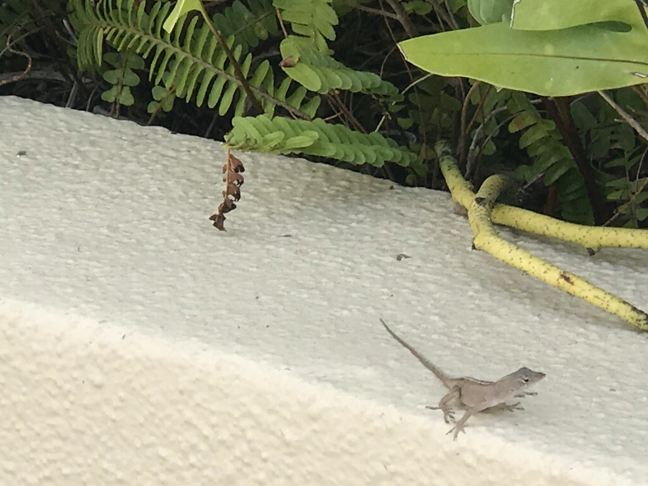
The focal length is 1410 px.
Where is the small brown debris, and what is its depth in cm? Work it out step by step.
Location: (229, 189)
Opposite edges: (220, 230), (236, 157)
Size in pixels = sqrt((236 - 220)**2 + (230 - 157)**2) = 75 px
Physical size ~ 6.2 cm
Distance = focal length * physical size / size in pixels = 1410 * 6.2 / 75 = 116.6 cm
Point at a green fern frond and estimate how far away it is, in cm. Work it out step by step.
Location: (314, 140)
Opposite edges: (233, 129), (417, 155)
Size in pixels = sqrt((417 - 233)**2 + (155 - 129)**2) = 186 px
Physical size ~ 15.9 cm
Distance = focal length * physical size / size in pixels = 1410 * 15.9 / 186 = 120.5 cm
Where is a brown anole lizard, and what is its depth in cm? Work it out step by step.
Location: (475, 389)
Opposite edges: (380, 322), (533, 393)
Size in pixels = sqrt((533 - 380)**2 + (393 - 322)**2) = 169 px
Physical size ~ 11.7 cm
Distance = focal length * physical size / size in pixels = 1410 * 11.7 / 169 = 97.6 cm
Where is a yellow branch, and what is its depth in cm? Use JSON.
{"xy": [545, 268], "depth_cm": 112.0}
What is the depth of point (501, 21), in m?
1.08
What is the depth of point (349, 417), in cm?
97.2
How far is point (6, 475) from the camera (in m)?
1.09
